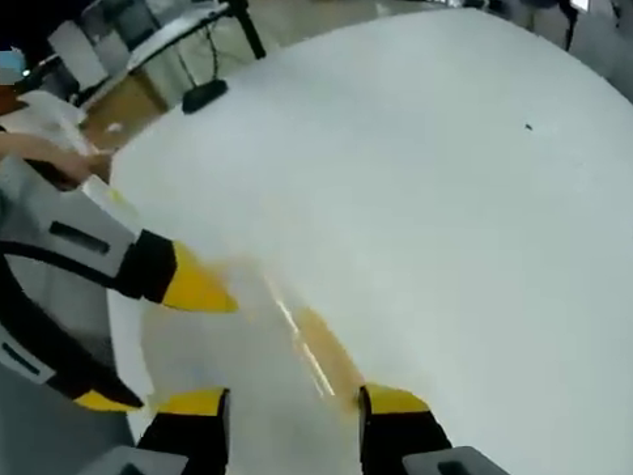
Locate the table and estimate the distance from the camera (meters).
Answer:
[484,196], 0.236 meters

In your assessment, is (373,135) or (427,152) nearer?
(427,152)

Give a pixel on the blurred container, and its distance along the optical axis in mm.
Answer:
[262, 458], 160 mm

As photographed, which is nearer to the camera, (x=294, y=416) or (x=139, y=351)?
(x=294, y=416)

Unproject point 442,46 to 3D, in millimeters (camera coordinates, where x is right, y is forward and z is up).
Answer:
(263, 420, 388)

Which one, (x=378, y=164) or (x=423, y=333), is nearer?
(x=423, y=333)

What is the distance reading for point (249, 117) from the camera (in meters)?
0.387

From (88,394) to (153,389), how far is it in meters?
0.124

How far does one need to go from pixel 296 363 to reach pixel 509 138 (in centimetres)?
34.7

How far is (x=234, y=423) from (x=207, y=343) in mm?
76

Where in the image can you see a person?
(26, 144)

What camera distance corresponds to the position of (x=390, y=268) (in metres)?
0.222

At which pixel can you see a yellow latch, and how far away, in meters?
(321, 347), 0.201 meters

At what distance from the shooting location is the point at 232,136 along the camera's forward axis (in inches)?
14.55

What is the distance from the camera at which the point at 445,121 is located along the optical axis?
300 mm

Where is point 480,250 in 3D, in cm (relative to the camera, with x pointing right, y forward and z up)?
(14.3, 21.1, -0.9)

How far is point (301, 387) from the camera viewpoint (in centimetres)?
18.7

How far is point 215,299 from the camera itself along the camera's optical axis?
0.123 m

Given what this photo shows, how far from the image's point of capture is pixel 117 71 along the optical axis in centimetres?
123.6

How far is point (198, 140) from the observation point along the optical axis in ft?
1.281

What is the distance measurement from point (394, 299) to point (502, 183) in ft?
0.567
